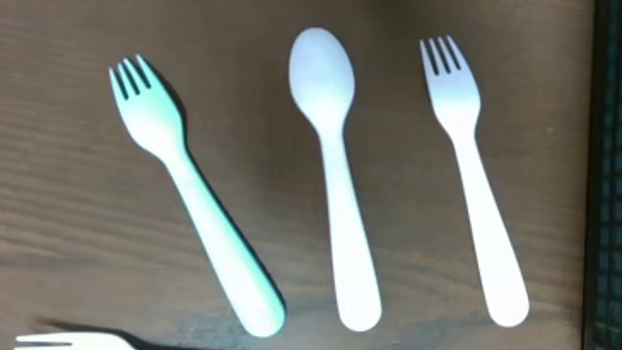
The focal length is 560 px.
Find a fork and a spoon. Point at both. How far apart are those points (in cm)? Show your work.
Fork: at (450, 79), depth ≈ 29.5 cm
Spoon: at (320, 67), depth ≈ 28.8 cm
Difference in the image plane ≈ 6.9 cm
Depth difference = 29.5 − 28.8 = 0.7 cm
Total distance = √(difference in the image plane² + depth difference²) = √(6.9² + 0.7²) = 6.9 cm
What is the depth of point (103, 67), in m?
0.28
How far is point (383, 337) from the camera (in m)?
0.29
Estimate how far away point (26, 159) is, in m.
0.28
